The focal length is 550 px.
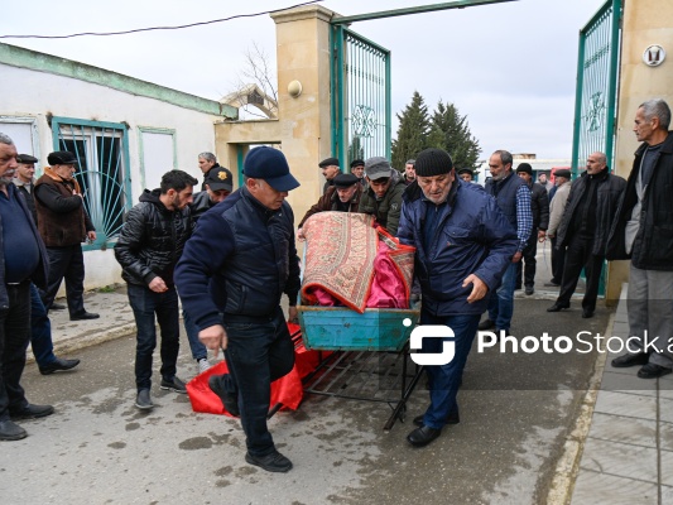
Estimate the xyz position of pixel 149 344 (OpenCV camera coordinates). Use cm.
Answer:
(-143, 70, 422)

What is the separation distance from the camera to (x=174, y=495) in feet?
10.00

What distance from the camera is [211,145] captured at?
10.1 metres

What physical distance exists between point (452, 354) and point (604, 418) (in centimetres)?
125

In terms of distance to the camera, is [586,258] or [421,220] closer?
[421,220]

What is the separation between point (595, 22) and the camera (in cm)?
705

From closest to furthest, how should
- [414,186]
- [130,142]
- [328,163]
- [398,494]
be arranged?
[398,494] < [414,186] < [328,163] < [130,142]

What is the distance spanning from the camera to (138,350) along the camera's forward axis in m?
4.24

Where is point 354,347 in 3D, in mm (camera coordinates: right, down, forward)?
(113, 604, 3471)

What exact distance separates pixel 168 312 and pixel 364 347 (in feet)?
5.88

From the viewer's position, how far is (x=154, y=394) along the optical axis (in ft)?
14.8

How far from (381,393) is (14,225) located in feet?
9.66

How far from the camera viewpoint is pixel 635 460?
3148 millimetres

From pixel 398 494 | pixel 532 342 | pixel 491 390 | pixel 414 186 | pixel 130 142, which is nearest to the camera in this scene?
pixel 398 494

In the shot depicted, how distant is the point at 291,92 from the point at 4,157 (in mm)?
5249

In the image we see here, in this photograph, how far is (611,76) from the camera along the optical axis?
21.0 ft

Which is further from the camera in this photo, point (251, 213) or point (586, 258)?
point (586, 258)

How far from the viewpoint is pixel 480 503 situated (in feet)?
9.49

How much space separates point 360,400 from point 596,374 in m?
2.04

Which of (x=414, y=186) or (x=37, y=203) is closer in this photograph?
(x=414, y=186)

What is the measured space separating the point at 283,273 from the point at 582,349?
3.46m

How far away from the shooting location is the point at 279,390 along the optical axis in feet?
13.4

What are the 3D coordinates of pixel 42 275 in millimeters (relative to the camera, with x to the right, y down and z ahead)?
(-2149, 171, 4052)
